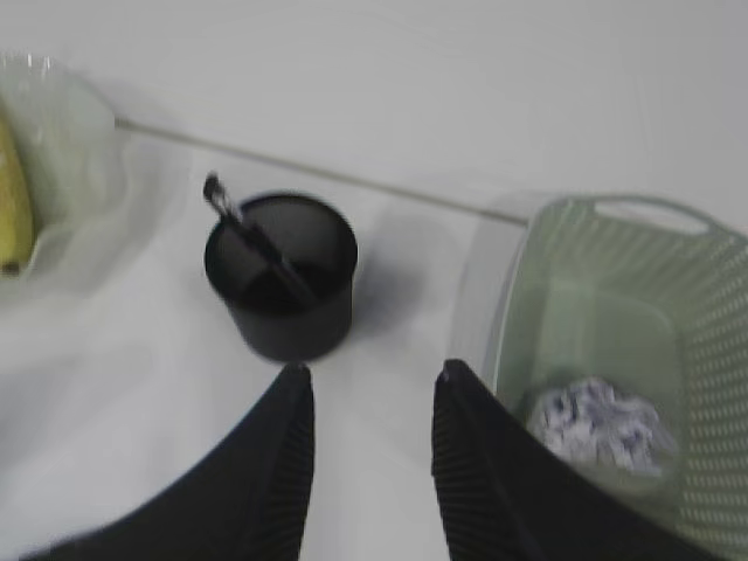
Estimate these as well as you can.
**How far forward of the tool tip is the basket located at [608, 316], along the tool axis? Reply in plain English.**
The fingertips would draw even with the basket located at [608, 316] after a forward move of 25.3 centimetres.

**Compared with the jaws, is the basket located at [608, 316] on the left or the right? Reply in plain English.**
To reach the basket located at [608, 316], the hand has to go right.

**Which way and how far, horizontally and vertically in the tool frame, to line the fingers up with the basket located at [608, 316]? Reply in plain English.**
To line the gripper up with the basket located at [608, 316] in its own frame, it should move 17.4 centimetres right and 13.4 centimetres down.

